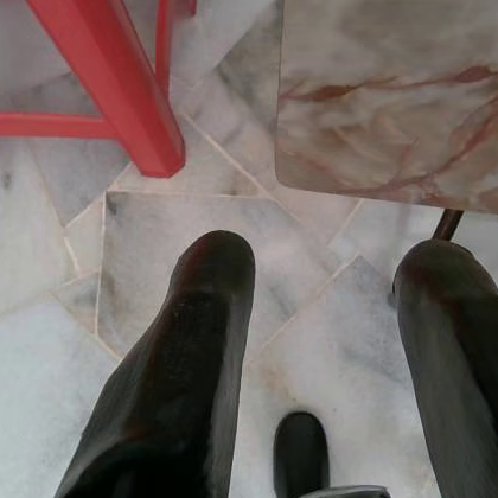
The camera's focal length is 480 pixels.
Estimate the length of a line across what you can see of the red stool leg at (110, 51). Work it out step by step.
Actual size ≈ 7.6 cm
Endpoints: (77, 74), (136, 34)
Size in the image = √((136 - 77)² + (74 - 34)²) = 71 px
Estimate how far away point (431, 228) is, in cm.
71.9
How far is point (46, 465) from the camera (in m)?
0.61
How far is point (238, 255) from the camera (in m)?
0.10
